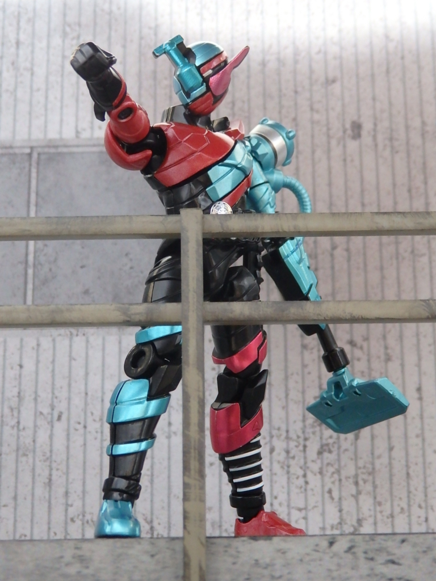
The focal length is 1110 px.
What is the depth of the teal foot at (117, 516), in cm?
27.7
